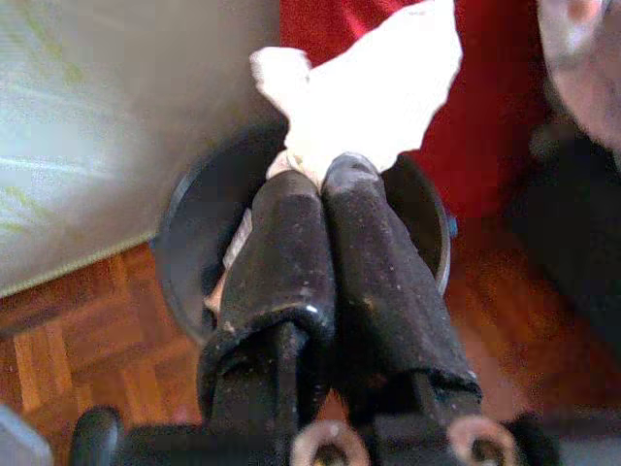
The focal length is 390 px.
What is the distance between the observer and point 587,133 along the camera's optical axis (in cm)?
43.4

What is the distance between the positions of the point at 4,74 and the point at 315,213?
0.434m

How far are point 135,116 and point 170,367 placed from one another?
0.379m

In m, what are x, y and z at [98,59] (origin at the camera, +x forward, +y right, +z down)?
(0.384, -0.208, -0.167)

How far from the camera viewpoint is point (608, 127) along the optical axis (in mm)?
372

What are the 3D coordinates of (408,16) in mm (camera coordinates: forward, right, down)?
(115, 30, -63)

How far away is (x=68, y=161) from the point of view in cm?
46.9

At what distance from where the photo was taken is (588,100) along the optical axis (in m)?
0.360

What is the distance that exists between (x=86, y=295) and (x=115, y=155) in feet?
0.961

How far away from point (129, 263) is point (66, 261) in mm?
98

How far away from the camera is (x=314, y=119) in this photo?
101mm

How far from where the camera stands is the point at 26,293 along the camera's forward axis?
2.157 feet

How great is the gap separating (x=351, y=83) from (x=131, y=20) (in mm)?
351

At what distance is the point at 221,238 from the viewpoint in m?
0.489

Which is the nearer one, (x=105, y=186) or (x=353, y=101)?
(x=353, y=101)

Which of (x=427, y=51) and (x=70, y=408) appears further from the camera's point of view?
(x=70, y=408)

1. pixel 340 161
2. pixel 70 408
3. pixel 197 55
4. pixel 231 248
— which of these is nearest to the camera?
pixel 340 161

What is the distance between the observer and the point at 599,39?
31.6 centimetres

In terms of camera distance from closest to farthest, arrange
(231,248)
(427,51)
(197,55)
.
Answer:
(427,51) → (197,55) → (231,248)

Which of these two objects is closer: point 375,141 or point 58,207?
point 375,141

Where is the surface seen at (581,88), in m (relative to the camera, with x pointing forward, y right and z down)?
(0.354, 0.253, -0.128)

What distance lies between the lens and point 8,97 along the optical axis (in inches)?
14.98

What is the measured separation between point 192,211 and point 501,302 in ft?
1.625
